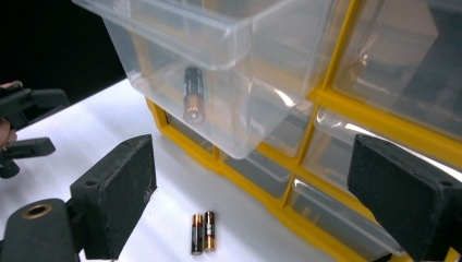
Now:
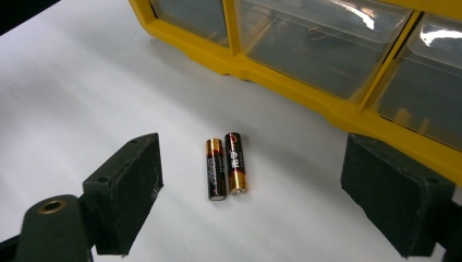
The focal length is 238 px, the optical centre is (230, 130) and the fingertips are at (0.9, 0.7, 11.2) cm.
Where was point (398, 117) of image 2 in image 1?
[303, 212]
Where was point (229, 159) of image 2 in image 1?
[205, 228]
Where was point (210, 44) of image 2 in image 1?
[201, 149]
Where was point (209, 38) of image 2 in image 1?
[200, 145]
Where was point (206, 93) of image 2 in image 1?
[195, 180]
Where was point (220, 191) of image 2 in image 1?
[198, 249]
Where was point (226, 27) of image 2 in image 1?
[211, 142]
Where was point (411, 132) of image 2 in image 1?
[310, 221]
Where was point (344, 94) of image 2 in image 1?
[276, 195]
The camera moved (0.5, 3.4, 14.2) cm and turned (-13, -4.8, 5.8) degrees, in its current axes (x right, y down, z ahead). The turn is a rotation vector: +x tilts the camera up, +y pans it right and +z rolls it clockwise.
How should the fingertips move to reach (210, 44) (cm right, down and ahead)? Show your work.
Match in image 1: (201, 149)
Lens distortion: small
Corrected for the turn = (201, 149) rotated by (13, 4.8, -5.8) degrees = (220, 97)
Disparity in y = 97 - 44 = 53 px
Pixels from centre = 97 - 130 = -33 px
Depth = (focal length · move down - pixels from centre · move ahead) / disparity = (238 · 3.4 - (-33) · 14.2) / 53 = (809.2 - (-468.6)) / 53 = 1277.8 / 53 = 24.1 cm
Right of the camera = (x - centre x) · depth / focal length = (210 - 230) · 24.1 / 238 = -2.0 cm
Down from the camera = (y - centre y) · depth / focal length = (44 - 130) · 24.1 / 238 = -8.7 cm
From the fingertips = (right, down, depth) - fingertips = (-2.0, -8.7, 24.1) - (0.9, 0.7, 11.2) = (-2.9, -9.4, 12.9) cm
Between the fingers? no
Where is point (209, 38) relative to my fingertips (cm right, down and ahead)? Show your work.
Match in image 1: (200, 145)
Lens distortion: small
Corrected for the turn = (200, 145) rotated by (13, 4.8, -5.8) degrees = (219, 93)
Disparity in y = 93 - 38 = 55 px
Pixels from centre = 93 - 130 = -37 px
Depth = (focal length · move down - pixels from centre · move ahead) / disparity = (238 · 3.4 - (-37) · 14.2) / 55 = (809.2 - (-525.4)) / 55 = 1334.6 / 55 = 24.3 cm
Right of the camera = (x - centre x) · depth / focal length = (209 - 230) · 24.3 / 238 = -2.1 cm
Down from the camera = (y - centre y) · depth / focal length = (38 - 130) · 24.3 / 238 = -9.4 cm
From the fingertips = (right, down, depth) - fingertips = (-2.1, -9.4, 24.3) - (0.9, 0.7, 11.2) = (-3.0, -10.1, 13.1) cm
Between the fingers? no
